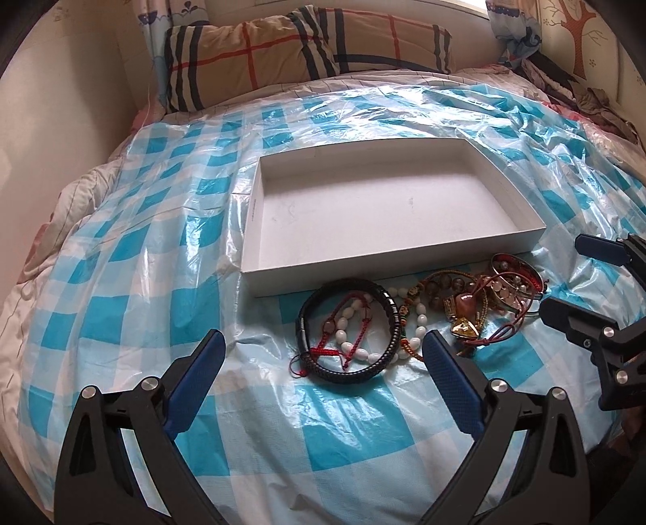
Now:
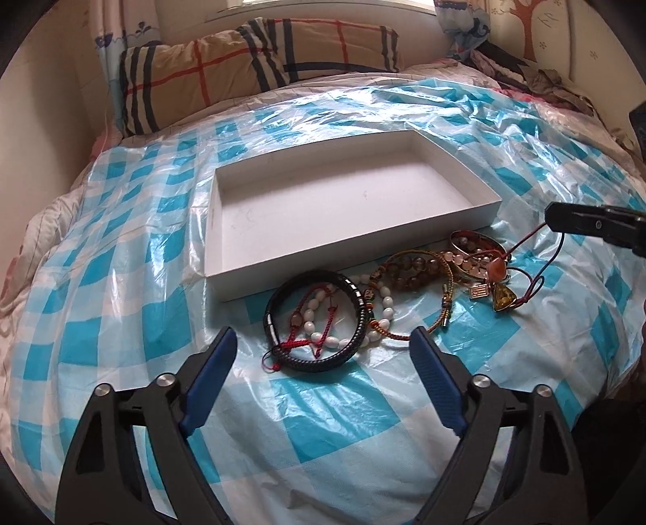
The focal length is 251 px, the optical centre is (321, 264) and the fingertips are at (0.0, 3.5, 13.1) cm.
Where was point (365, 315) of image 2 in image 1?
[398, 332]
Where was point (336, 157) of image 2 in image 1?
[384, 158]
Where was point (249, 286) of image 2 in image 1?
[285, 285]
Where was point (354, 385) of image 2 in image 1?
[376, 401]
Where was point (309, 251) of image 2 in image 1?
[351, 259]
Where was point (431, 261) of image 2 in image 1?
[469, 284]
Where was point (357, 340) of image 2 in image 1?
[386, 358]
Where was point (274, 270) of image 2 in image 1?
[313, 273]
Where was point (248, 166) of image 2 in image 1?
[293, 158]
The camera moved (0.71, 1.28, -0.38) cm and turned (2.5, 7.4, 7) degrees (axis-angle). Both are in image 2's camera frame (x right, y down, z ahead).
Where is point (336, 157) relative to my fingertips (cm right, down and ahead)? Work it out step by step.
Same point in image 1: (384, 158)
Lens distortion: too large to triangulate
Depth ≈ 32.4 cm
Right of the camera ≈ 2.2 cm
Down from the camera ≈ -14.8 cm
From the fingertips = (right, down, depth) - fingertips = (2.2, -14.8, 32.4) - (0.0, 3.5, 13.1) = (2.2, -18.3, 19.3) cm
Between the fingers? no
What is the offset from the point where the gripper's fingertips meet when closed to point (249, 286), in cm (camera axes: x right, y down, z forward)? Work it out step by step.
Same point in image 1: (285, 285)
Lens distortion: small
Corrected for the turn = (285, 285) rotated by (-2.5, -7.4, -7) degrees = (255, 303)
Shift in y = 303 - 286 = 17 px
Pixels from centre = 303 - 264 = 39 px
Depth = (focal length * move down - pixels from centre * move ahead) / shift = (251 * 1.28 - 39 * (-0.38)) / 17 = (321.28 - (-14.82)) / 17 = 336.1 / 17 = 19.8 cm
Right of the camera = (x - centre x) * depth / focal length = (249 - 321) * 19.8 / 251 = -5.7 cm
Down from the camera = (y - centre y) * depth / focal length = (286 - 264) * 19.8 / 251 = 1.7 cm
From the fingertips = (right, down, depth) - fingertips = (-5.7, 1.7, 19.8) - (0.0, 3.5, 13.1) = (-5.7, -1.8, 6.7) cm
Between the fingers? no
